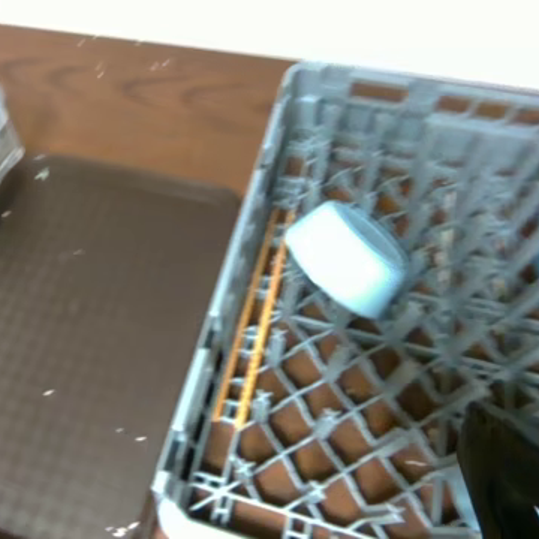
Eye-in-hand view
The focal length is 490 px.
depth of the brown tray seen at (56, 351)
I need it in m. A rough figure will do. 0.49 meters or so.
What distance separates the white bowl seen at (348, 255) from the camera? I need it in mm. It's 400 millimeters away.
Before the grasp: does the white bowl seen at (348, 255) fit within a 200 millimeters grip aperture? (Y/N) Y
